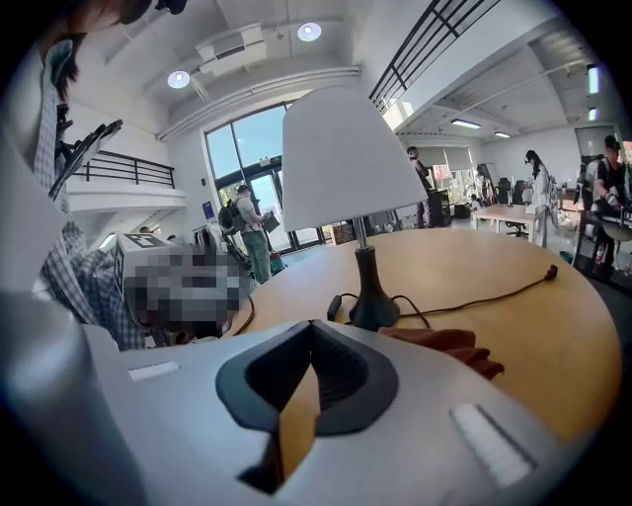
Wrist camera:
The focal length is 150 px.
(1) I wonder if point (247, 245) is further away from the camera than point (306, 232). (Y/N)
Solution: N
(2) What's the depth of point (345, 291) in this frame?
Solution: 0.36 m
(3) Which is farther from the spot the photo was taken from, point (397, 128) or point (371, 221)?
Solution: Point (371, 221)
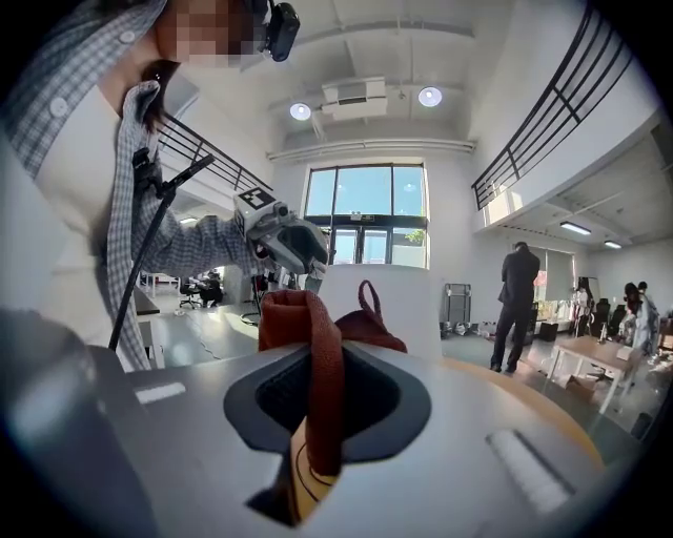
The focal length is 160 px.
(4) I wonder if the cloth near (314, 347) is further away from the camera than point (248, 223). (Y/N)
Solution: N
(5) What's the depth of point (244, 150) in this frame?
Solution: 3.29 m
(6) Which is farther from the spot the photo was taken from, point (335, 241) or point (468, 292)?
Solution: Point (335, 241)
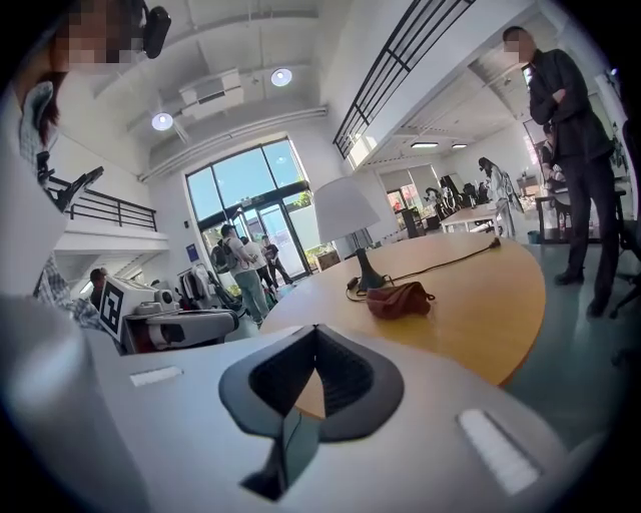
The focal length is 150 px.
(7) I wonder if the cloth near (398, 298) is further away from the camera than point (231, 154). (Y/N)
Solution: N
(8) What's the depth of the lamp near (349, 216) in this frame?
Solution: 0.39 m
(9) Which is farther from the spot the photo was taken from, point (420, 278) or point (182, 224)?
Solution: Point (182, 224)
